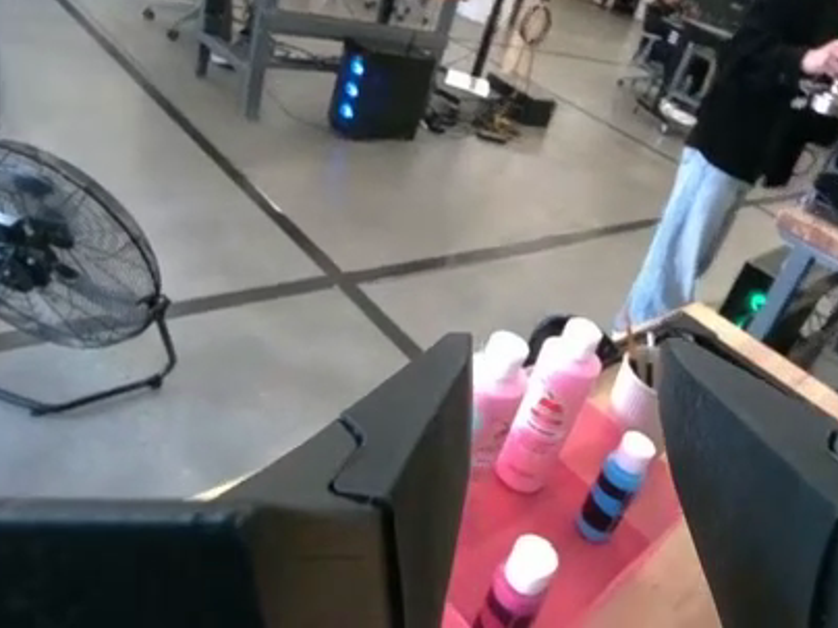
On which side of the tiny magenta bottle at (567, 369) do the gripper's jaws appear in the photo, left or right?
Left
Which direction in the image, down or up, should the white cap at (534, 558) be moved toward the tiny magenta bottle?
Up
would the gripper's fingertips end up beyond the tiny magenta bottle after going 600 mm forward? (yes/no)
Yes
